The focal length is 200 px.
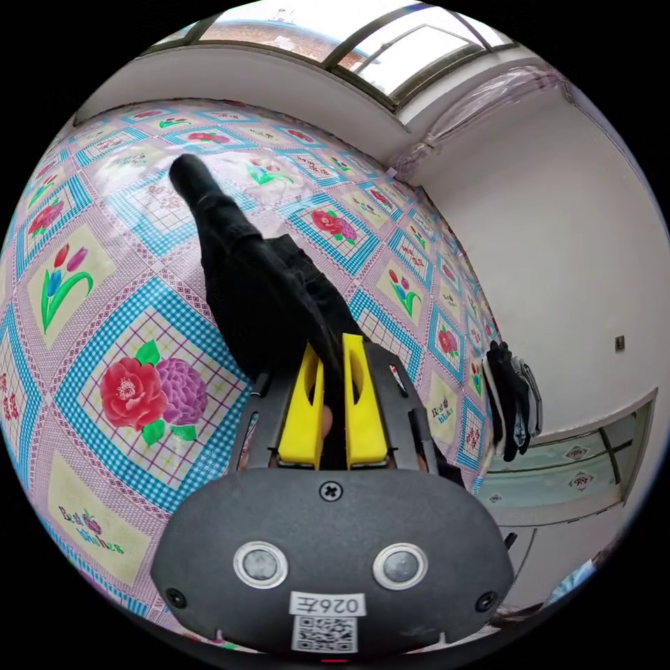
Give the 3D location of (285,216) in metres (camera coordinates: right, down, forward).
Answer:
(-0.102, -0.233, 0.317)

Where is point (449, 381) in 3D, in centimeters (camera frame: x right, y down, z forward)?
(28.1, 10.3, 45.4)

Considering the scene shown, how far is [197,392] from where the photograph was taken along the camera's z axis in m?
0.163

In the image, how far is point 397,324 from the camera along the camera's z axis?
15.49 inches

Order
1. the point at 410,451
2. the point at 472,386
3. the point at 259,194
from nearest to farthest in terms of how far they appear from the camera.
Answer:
the point at 410,451
the point at 259,194
the point at 472,386

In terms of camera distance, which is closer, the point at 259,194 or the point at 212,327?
the point at 212,327

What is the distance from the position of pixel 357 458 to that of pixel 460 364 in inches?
23.51

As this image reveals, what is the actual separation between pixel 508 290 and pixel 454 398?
2.850 feet

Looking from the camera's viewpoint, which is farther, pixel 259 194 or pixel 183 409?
pixel 259 194

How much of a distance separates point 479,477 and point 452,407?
32.6cm

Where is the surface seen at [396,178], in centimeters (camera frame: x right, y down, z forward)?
(38.6, -109.5, 102.5)

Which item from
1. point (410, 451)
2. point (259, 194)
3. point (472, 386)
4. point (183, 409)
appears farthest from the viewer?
point (472, 386)

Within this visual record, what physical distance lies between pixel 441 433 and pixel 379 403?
396 mm

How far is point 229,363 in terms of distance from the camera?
0.192m

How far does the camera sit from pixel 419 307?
48.1 cm

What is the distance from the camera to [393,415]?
76mm

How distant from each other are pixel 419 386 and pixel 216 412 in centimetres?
35.1

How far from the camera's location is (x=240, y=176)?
288 millimetres

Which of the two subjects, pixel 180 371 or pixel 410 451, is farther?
pixel 180 371

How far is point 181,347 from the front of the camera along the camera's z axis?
0.166 meters

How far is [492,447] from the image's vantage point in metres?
0.565

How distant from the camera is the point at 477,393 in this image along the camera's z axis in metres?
0.563

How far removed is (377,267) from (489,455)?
2.537ft
